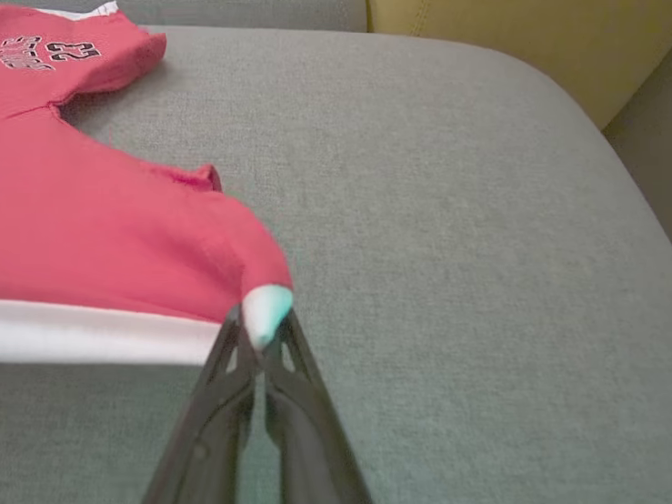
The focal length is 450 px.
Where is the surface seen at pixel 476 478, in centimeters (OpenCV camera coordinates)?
(5.8, 9.4, 19.2)

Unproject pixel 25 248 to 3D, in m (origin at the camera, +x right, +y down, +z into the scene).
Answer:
(-0.120, -0.002, 0.156)

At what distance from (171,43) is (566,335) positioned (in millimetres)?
312

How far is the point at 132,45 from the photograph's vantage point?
0.276m

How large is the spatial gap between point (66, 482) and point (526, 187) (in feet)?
0.954

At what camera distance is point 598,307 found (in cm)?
25.8

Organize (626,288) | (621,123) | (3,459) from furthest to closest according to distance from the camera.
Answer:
(621,123) > (626,288) > (3,459)

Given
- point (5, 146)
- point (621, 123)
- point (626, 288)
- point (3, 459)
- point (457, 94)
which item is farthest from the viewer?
point (621, 123)

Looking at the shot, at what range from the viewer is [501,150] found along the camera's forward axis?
31.7 cm

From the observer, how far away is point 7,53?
0.830ft

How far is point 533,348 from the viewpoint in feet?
0.763

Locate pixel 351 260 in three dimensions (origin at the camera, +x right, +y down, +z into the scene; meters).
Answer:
(0.007, 0.005, 0.235)

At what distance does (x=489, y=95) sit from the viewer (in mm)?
361

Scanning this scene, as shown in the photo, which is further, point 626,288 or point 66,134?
point 626,288

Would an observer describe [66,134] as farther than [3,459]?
Yes

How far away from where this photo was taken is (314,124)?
291 mm

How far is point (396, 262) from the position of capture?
24.1 centimetres

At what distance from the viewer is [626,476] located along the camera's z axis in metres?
0.206

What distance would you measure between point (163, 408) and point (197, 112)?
0.605 ft

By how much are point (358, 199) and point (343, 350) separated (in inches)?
3.63

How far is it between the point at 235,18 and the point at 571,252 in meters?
0.381

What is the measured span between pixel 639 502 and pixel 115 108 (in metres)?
0.330

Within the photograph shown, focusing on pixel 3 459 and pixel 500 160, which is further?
pixel 500 160
